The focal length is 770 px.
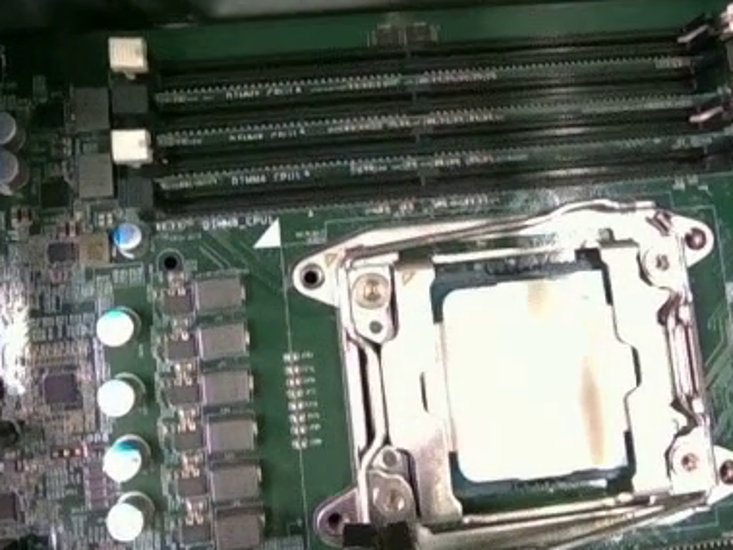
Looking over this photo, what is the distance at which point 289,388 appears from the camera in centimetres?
17.6

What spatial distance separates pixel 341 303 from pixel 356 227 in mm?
19

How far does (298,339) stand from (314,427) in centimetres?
2.0

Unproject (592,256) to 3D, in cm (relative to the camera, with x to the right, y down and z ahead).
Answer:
(5.3, -0.4, 18.1)

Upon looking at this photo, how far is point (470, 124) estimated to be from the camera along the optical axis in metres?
0.185

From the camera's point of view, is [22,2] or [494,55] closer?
[22,2]

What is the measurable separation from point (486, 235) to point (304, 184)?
0.045m

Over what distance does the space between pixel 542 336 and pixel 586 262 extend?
2.1 cm

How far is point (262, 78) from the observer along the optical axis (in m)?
0.179

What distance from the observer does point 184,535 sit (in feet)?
0.561

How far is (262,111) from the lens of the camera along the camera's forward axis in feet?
0.587

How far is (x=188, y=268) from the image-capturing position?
17.6cm

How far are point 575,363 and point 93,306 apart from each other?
0.110 metres

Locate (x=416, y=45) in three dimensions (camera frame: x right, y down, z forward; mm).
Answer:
(12, -56, 185)

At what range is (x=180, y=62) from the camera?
176 millimetres

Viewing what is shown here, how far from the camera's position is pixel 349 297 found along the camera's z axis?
17.6 cm

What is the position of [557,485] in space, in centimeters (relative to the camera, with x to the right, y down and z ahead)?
(4.4, 4.8, 17.8)

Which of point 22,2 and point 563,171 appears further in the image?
point 563,171

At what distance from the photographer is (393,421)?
173 mm

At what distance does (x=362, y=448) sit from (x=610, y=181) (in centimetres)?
8.7
